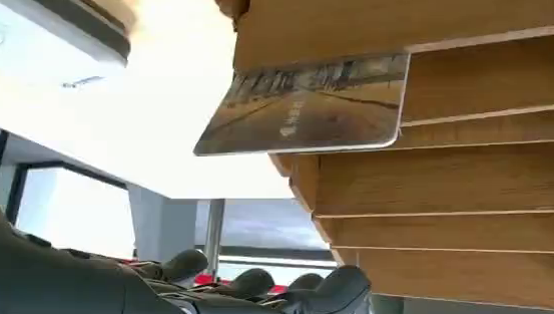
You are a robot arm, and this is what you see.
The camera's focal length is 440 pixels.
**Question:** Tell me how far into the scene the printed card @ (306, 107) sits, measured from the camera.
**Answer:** 0.119 meters.

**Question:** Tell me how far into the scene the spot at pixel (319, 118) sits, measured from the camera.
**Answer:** 0.114 meters.

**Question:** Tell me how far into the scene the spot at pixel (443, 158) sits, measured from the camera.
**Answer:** 0.182 meters.

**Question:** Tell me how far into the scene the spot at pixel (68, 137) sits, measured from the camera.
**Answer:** 0.486 meters.

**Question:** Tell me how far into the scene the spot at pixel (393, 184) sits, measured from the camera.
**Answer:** 0.187 meters.

